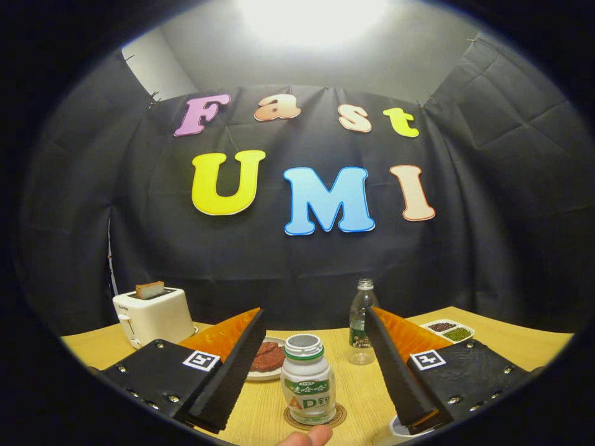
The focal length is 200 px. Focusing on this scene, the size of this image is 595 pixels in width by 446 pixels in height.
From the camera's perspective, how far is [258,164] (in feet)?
2.502

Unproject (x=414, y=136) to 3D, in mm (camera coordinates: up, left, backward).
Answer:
(557, -621, -885)

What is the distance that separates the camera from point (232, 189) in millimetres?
726

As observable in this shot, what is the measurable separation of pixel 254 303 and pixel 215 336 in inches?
23.78

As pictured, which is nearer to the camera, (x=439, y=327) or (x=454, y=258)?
(x=439, y=327)

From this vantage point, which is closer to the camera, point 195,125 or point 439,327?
point 439,327

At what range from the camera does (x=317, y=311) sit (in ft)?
2.095

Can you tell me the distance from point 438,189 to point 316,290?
0.779m

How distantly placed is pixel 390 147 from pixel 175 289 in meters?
1.067

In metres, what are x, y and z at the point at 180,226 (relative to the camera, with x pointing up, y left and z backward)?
(-0.010, 0.433, -0.664)

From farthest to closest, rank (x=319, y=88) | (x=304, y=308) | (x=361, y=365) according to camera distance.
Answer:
(x=319, y=88)
(x=304, y=308)
(x=361, y=365)

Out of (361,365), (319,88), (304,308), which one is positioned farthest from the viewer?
(319,88)

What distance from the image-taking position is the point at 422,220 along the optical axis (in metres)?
0.754

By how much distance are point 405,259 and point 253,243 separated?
0.579m

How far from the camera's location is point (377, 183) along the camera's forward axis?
787 mm

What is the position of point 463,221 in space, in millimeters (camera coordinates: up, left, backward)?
(18, -767, -713)

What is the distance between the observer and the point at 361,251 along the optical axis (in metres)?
0.704

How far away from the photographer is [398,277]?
688 millimetres

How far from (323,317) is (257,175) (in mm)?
643

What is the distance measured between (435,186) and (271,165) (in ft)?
2.513

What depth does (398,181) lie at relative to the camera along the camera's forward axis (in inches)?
31.44

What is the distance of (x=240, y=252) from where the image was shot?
668mm
